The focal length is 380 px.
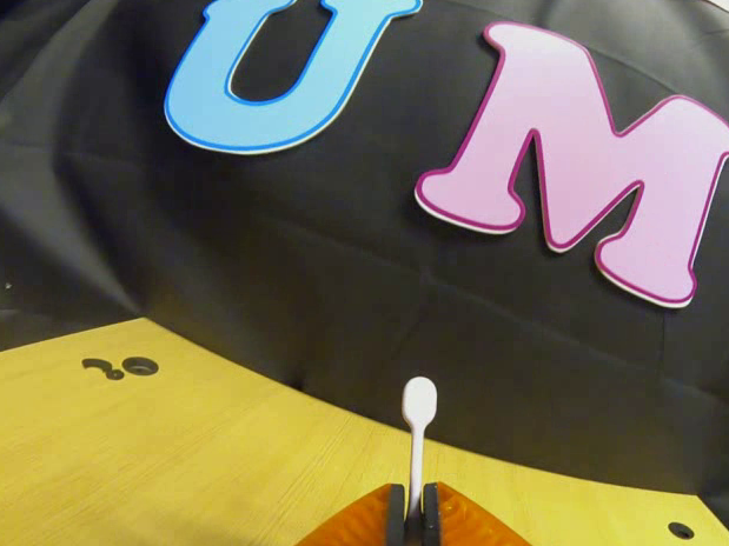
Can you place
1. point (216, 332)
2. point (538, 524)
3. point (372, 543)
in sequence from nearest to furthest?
point (372, 543), point (538, 524), point (216, 332)

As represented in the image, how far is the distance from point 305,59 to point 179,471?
1.740ft

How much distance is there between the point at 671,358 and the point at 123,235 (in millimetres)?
792

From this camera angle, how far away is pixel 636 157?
326mm

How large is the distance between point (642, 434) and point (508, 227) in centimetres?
36.7

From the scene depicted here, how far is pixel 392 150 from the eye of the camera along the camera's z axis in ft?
1.305

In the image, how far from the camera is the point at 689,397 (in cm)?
32.9

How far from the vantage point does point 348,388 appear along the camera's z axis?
465 millimetres

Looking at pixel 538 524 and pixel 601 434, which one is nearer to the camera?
pixel 538 524

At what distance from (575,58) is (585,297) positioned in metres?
0.332

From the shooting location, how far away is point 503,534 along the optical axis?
0.079 metres

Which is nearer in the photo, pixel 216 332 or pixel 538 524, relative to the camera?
pixel 538 524

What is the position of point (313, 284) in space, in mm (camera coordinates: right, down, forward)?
(-60, 14, 444)

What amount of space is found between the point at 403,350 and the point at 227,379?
0.822 ft

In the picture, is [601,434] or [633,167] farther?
[601,434]

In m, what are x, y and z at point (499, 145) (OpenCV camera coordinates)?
(0.139, -0.161, 0.367)

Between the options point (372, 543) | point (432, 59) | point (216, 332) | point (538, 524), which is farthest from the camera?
point (216, 332)

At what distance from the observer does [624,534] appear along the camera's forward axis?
0.271 m

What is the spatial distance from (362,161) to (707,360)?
1.680ft

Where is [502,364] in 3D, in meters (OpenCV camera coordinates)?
(0.157, 0.117, 0.397)

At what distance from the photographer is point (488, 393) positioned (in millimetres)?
408

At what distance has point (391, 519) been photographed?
0.309 ft

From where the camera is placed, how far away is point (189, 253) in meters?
0.488
